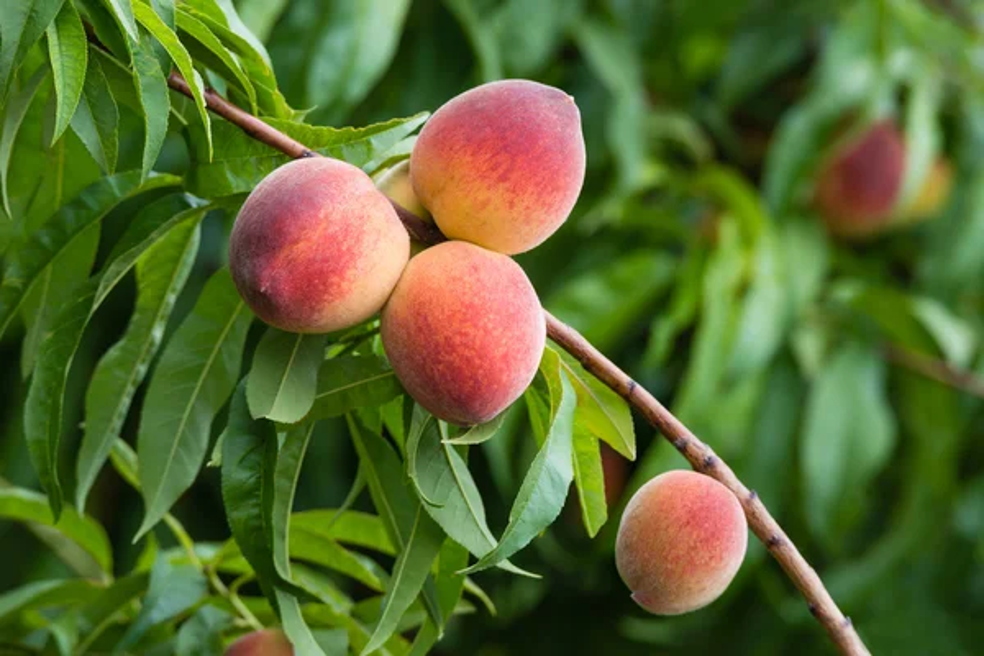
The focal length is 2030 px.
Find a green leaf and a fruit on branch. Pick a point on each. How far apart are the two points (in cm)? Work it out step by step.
Green leaf: at (132, 348), depth: about 79.1 cm
Fruit on branch: at (464, 332), depth: about 66.2 cm
Gap across the image: about 13.2 cm
Depth gap = 79.1 - 66.2 = 12.9 cm
Distance = sqrt(gap across the image^2 + depth gap^2) = sqrt(13.2^2 + 12.9^2) = 18.5 cm
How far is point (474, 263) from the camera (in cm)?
67.5
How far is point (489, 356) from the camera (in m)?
0.660
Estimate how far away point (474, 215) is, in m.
0.691
